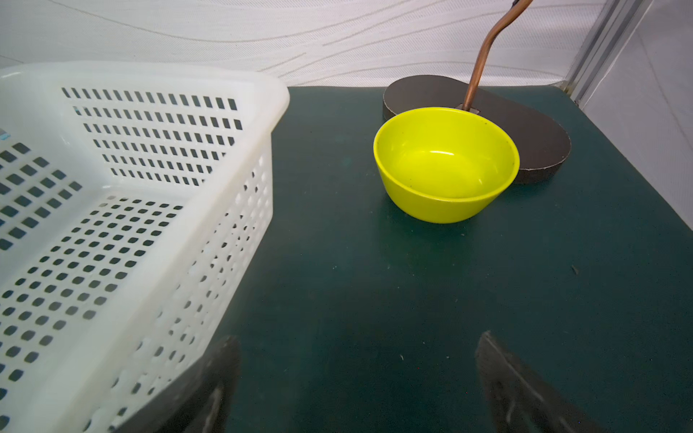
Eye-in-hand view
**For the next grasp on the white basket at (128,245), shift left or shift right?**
left

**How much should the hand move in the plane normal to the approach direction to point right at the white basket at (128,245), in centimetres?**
left: 20.0, then down: 3.3

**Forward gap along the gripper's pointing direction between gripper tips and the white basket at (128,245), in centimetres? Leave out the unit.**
11.6

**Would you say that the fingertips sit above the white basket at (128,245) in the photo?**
no

